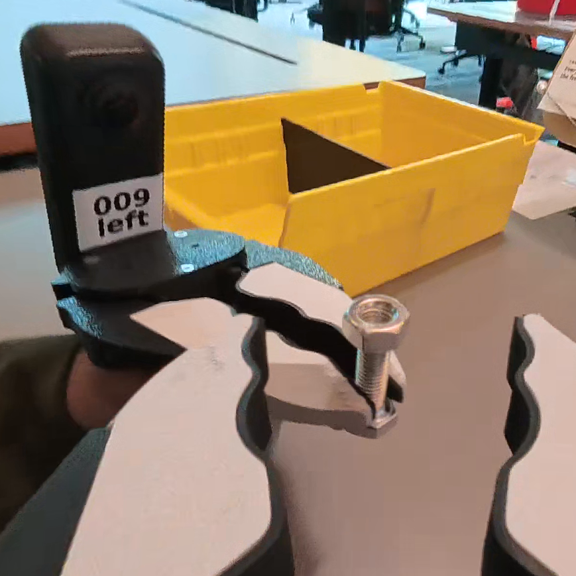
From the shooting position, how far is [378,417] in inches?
6.15

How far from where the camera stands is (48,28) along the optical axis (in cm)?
20.2

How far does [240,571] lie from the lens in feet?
0.217

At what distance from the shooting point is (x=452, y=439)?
293mm

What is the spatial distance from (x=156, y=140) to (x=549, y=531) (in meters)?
0.212

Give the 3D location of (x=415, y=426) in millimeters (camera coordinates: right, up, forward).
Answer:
(79, -84, 303)

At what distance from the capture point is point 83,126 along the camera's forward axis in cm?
21.5

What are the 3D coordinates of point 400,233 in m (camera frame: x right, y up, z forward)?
(0.093, 0.040, 0.417)

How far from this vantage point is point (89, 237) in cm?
24.5

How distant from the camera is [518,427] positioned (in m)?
0.093

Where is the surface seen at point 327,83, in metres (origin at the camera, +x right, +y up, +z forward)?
(0.075, 0.302, 0.853)

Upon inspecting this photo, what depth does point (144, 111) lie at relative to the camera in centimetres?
22.6

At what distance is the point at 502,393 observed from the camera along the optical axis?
322 millimetres
